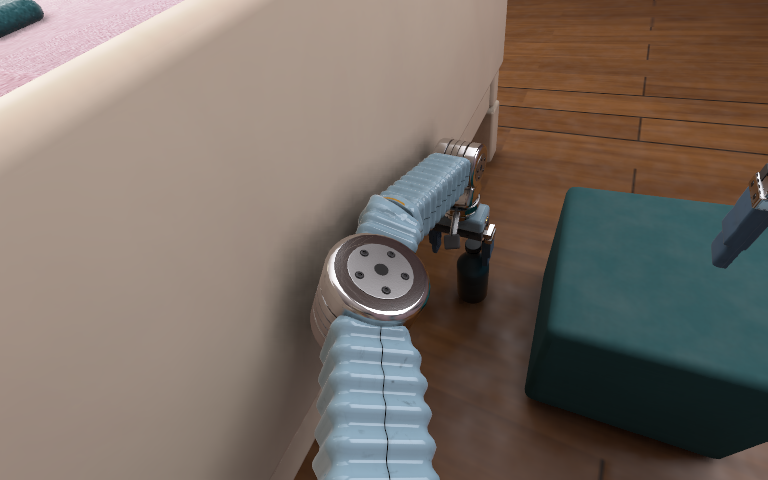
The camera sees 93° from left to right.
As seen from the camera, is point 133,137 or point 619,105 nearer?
point 133,137

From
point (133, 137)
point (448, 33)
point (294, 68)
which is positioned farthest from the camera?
point (448, 33)

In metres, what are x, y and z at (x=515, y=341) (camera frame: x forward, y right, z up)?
(0.760, 0.276, -0.213)

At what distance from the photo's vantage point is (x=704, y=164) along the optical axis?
98.3cm

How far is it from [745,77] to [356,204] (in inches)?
59.85

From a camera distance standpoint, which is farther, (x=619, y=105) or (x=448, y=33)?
(x=619, y=105)

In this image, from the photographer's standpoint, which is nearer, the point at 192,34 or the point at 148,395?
the point at 192,34

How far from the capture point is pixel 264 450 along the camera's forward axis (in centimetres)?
38.4

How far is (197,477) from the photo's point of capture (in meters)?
0.304

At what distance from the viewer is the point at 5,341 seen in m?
0.170

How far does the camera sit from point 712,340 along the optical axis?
436 millimetres

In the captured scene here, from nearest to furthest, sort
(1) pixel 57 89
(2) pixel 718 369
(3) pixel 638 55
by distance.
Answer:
(1) pixel 57 89 < (2) pixel 718 369 < (3) pixel 638 55

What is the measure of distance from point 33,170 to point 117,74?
0.062 m

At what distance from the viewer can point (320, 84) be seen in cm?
32.5

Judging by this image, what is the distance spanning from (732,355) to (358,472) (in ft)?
1.539

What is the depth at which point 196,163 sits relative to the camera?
0.773 feet

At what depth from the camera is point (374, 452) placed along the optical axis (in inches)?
8.91

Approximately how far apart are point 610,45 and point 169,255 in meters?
1.817

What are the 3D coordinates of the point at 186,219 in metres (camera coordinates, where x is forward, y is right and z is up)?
(0.239, -0.130, 0.014)

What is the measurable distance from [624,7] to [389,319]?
2107mm

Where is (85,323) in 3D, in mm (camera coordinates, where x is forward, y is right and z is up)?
(199, -164, -46)

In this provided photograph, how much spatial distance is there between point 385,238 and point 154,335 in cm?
19.6

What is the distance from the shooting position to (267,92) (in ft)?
0.898
